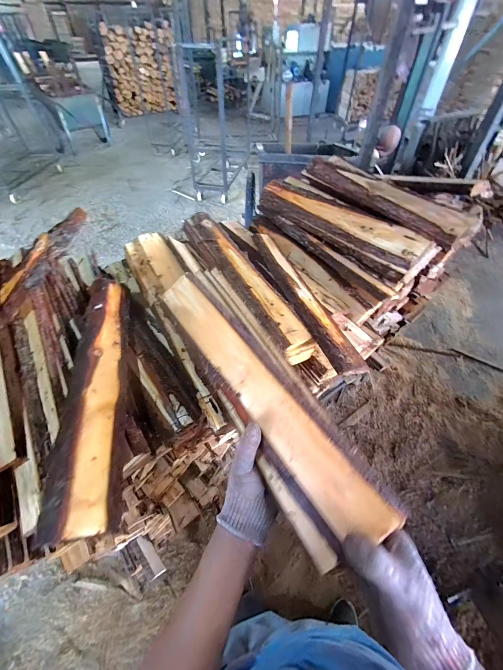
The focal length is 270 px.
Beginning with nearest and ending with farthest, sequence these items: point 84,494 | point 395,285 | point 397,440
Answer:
point 84,494, point 395,285, point 397,440

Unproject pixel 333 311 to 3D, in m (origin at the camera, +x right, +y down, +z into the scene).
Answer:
(0.176, -0.051, 0.575)

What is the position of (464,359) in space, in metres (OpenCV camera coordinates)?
(1.445, 0.165, 1.823)

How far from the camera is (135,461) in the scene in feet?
1.338

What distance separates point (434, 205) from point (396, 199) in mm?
90

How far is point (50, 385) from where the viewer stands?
431 millimetres

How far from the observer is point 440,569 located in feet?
3.583

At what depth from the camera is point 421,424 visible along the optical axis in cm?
151.3

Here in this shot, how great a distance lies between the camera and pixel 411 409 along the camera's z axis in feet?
5.158

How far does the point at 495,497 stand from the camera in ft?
4.151

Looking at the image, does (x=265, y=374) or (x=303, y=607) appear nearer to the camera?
(x=265, y=374)

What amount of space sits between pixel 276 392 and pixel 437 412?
1.592 meters

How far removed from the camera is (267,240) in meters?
0.726

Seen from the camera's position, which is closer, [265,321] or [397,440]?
[265,321]

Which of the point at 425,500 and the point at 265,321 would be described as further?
the point at 425,500

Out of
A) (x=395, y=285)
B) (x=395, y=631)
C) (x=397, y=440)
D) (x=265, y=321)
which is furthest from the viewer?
(x=397, y=440)

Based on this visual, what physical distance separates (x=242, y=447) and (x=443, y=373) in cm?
187.4

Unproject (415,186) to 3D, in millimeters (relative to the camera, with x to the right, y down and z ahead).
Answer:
(491, -447, 804)

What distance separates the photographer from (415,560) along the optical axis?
0.296 meters

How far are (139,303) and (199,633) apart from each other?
0.585 meters

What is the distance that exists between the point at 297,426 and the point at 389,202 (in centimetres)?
56.8

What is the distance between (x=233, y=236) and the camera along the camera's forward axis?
771 mm

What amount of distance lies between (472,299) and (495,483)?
1458mm
